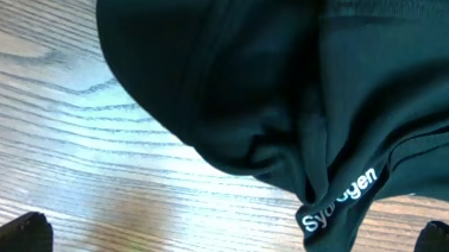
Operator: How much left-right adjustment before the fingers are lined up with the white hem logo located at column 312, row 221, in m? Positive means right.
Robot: 0.042
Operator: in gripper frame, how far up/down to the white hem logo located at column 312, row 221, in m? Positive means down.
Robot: 0.080
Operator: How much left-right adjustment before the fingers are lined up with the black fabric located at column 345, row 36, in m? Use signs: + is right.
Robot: 0.054
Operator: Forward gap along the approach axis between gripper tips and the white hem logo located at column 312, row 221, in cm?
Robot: 8.8
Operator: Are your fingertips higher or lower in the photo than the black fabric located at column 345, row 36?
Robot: lower
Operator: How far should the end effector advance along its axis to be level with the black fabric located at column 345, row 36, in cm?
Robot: 11.5
